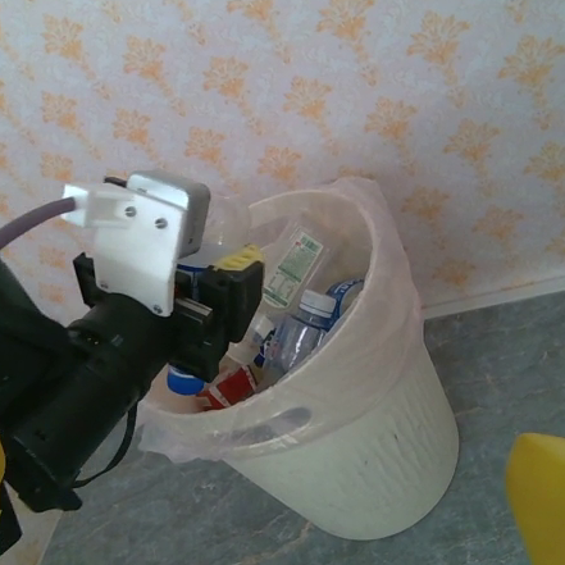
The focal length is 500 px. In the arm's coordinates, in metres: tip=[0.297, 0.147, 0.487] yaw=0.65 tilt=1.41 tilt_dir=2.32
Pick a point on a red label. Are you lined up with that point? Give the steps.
Red label: pixel (231, 382)
Spot straight below the gripper: below the picture
Error right in the picture ≈ -0.183 m
Error up in the picture ≈ 0.285 m
Picture right, in the arm's axes = (cos(yaw), sin(yaw)) = (cos(0.65), sin(0.65)) = (0.796, 0.605)
Picture up, in the arm's axes = (-sin(yaw), cos(yaw)) = (-0.605, 0.796)
Move = error right × picture right + error up × picture up = -0.183 × (0.796, 0.605) + 0.285 × (-0.605, 0.796) = (-0.318, 0.116) m
Target = tip + move = (0.297, 0.147) + (-0.318, 0.116) = (-0.021, 0.263) m
Length of the move = √((-0.318)² + 0.116²) = 0.338 m
Lined up (within 0.02 m)? 0.338 ≥ 0.02, so no
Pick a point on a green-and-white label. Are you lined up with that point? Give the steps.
Green-and-white label: pixel (288, 267)
Spot straight below the gripper: below the picture
Error right in the picture ≈ -0.079 m
Error up in the picture ≈ 0.338 m
Picture right, in the arm's axes = (cos(yaw), sin(yaw)) = (cos(0.65), sin(0.65)) = (0.796, 0.605)
Picture up, in the arm's axes = (-sin(yaw), cos(yaw)) = (-0.605, 0.796)
Move = error right × picture right + error up × picture up = -0.079 × (0.796, 0.605) + 0.338 × (-0.605, 0.796) = (-0.267, 0.221) m
Target = tip + move = (0.297, 0.147) + (-0.267, 0.221) = (0.030, 0.368) m
Length of the move = √((-0.267)² + 0.221²) = 0.347 m
Lined up (within 0.02 m)? 0.347 ≥ 0.02, so no
